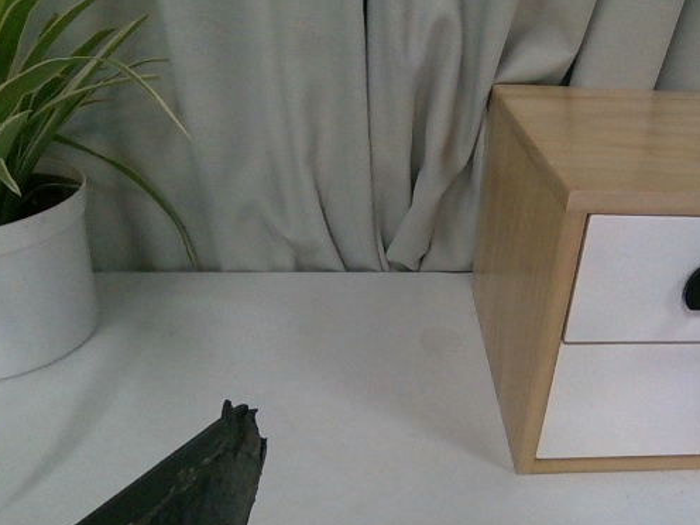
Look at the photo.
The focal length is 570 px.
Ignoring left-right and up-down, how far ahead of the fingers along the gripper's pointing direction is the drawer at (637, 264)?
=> 19.5 cm.
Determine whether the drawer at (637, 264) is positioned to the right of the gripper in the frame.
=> Yes.
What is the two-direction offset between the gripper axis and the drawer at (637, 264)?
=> Right 9.8 cm and down 5.6 cm.
